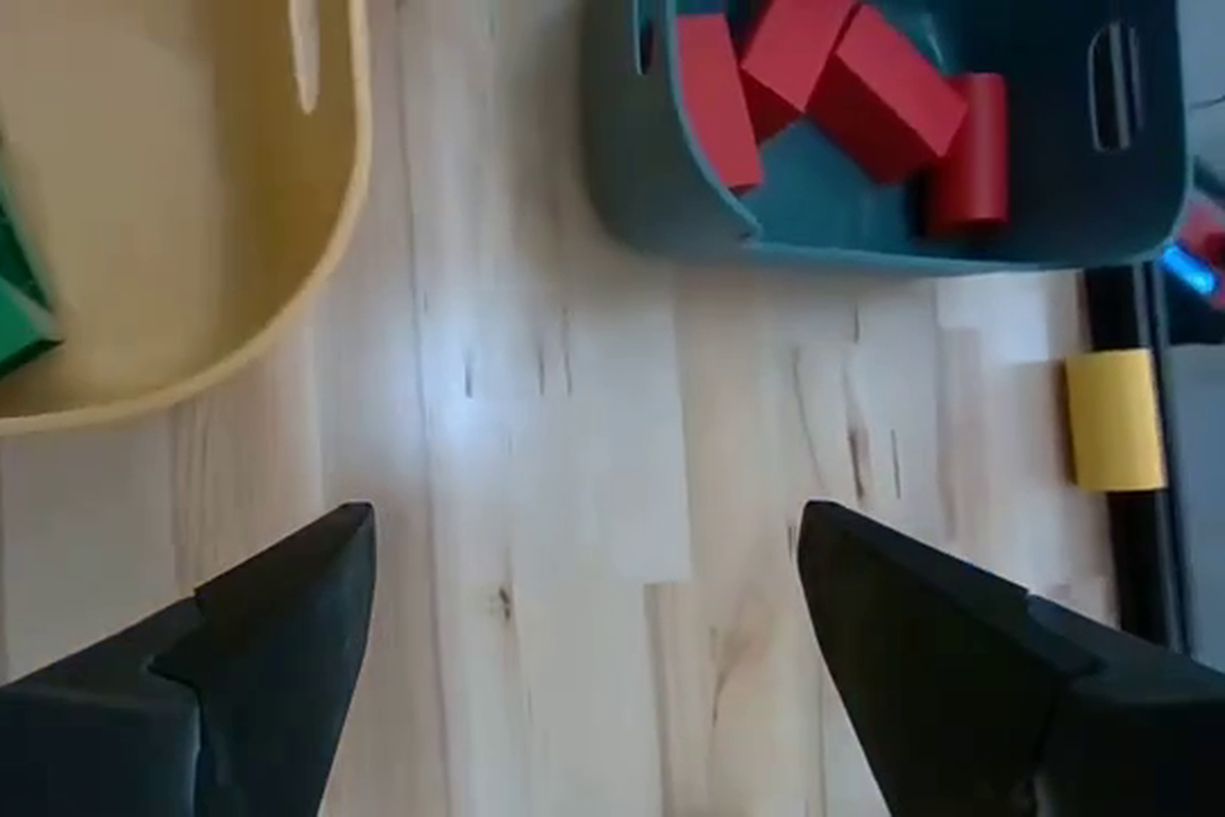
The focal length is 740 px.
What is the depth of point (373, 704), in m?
0.233
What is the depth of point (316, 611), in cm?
8.2
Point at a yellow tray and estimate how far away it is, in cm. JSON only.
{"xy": [187, 157], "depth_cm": 22.3}
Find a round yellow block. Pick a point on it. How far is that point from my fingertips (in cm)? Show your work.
Where the fingertips would meet: pixel (582, 541), depth ≈ 10.9 cm
Round yellow block: pixel (1108, 375), depth ≈ 32.2 cm
Forward = object depth − fingertip depth = 32.2 − 10.9 = 21.3 cm
Right of the fingertips ≈ 25.3 cm
Down from the fingertips ≈ -3.6 cm
Straight-line distance = √(forward² + right² + down²) = √(21.3² + 25.3² + (-3.6)²) = 33.3 cm
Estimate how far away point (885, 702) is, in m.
0.084
